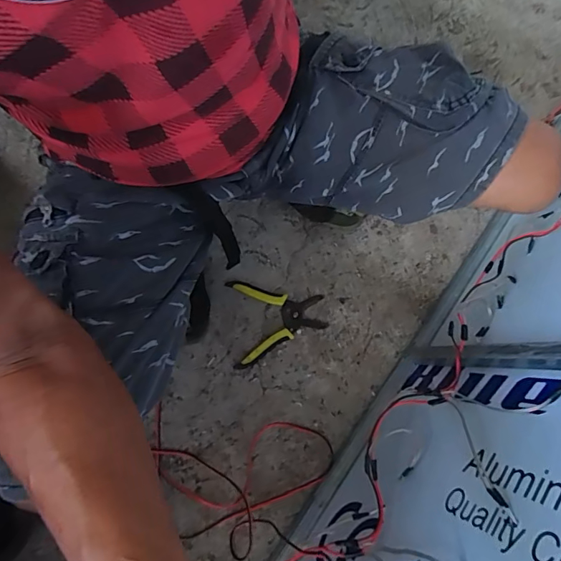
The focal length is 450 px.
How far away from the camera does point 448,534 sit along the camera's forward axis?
0.404 m

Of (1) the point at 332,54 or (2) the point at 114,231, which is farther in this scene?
(1) the point at 332,54

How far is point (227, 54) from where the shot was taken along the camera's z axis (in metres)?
0.328

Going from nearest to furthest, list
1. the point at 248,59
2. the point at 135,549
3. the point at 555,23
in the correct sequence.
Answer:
the point at 135,549, the point at 248,59, the point at 555,23

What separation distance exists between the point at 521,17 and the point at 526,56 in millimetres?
119

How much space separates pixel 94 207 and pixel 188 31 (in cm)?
22.2

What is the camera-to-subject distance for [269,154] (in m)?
0.517

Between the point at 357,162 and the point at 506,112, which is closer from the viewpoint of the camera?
the point at 506,112

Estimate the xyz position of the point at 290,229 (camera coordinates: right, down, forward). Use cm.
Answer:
(1.8, -9.0, 77.5)

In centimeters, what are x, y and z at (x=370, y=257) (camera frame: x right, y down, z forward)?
(15.4, -4.0, 75.0)

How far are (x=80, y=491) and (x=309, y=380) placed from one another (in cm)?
46.6

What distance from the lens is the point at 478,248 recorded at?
0.738 m

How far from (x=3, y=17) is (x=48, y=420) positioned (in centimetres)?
22.1

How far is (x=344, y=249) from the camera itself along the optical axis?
758 mm

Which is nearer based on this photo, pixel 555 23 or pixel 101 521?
pixel 101 521

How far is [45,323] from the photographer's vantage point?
0.327 metres

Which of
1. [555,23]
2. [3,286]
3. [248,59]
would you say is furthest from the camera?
[555,23]

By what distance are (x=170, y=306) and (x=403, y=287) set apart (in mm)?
419

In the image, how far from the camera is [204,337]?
71.1cm

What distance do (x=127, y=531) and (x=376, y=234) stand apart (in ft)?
2.046

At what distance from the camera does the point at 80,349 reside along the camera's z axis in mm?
334

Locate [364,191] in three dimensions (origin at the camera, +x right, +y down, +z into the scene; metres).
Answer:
(0.103, -0.110, 0.540)

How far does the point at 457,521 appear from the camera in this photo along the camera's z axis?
40.7cm
